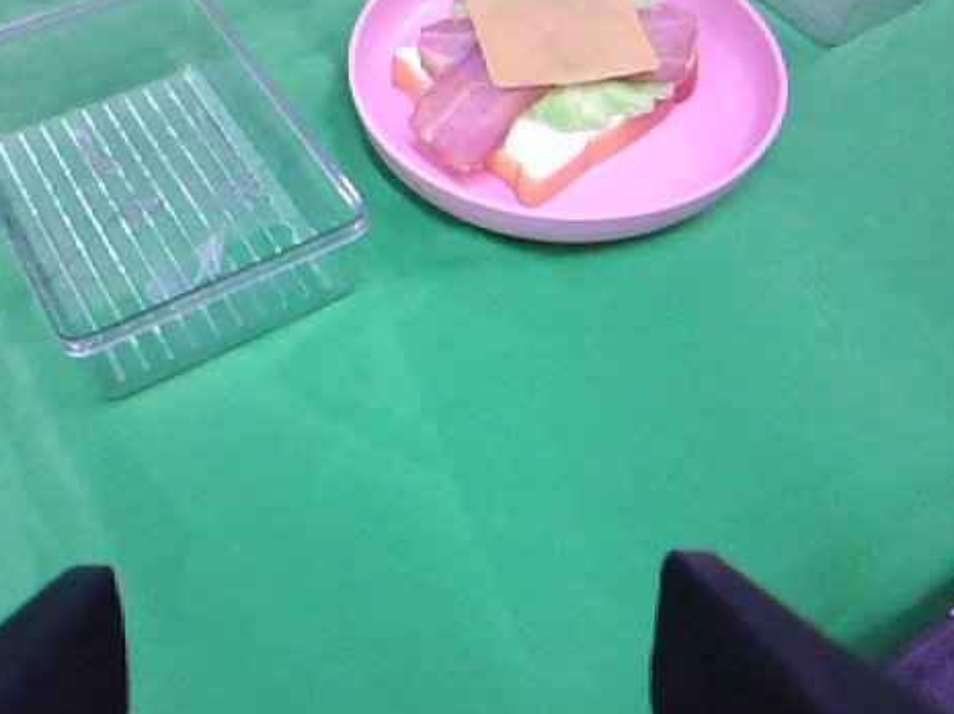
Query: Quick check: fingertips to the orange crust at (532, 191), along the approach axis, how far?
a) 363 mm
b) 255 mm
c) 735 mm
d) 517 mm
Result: a
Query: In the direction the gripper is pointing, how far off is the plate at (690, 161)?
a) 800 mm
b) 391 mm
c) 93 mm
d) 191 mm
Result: b
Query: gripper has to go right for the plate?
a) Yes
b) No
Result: a
